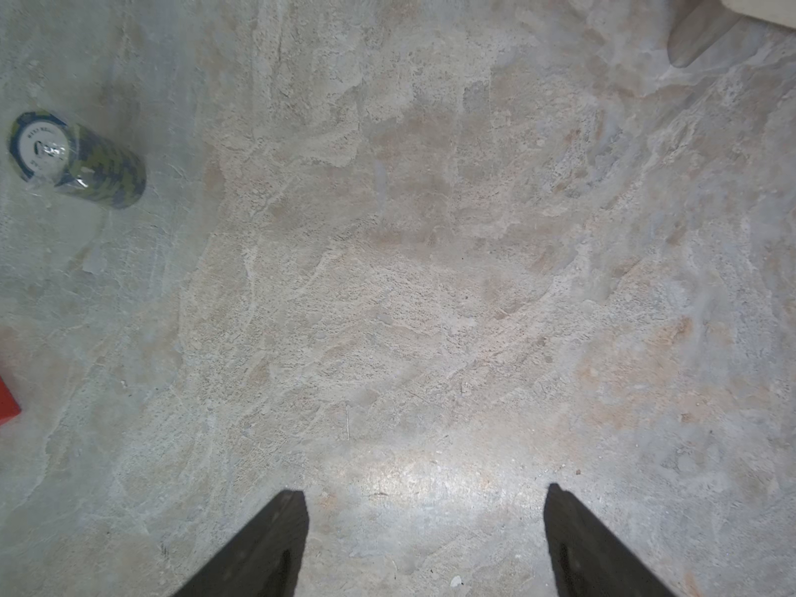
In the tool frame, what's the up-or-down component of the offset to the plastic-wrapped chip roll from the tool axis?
7.8 cm up
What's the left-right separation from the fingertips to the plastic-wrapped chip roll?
19.4 cm left
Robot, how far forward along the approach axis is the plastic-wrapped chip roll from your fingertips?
around 13.0 cm
